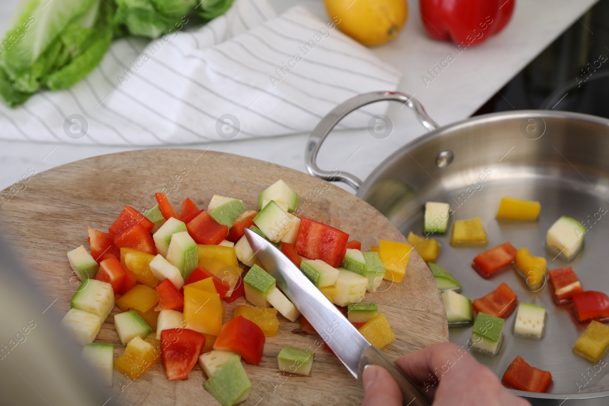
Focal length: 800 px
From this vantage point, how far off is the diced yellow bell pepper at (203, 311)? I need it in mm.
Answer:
414
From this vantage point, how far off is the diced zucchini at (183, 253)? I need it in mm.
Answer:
436
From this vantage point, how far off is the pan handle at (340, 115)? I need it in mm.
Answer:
557
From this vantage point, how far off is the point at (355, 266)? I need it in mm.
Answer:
444
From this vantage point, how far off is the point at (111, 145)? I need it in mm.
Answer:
648
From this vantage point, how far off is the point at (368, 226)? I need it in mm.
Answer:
483
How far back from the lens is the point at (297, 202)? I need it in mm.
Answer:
495
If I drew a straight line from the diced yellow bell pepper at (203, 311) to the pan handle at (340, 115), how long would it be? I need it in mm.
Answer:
201
